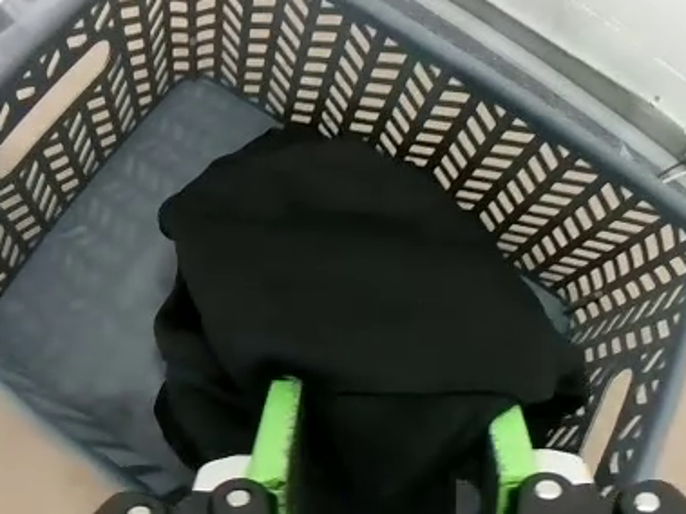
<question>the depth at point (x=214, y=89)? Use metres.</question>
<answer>0.384</answer>
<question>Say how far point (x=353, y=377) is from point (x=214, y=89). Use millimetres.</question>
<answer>285</answer>
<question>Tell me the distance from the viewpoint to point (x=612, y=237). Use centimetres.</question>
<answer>31.2</answer>
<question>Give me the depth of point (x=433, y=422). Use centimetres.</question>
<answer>13.7</answer>
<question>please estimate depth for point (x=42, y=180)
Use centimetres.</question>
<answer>30.2</answer>
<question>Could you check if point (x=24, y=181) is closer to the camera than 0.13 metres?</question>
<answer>nope</answer>
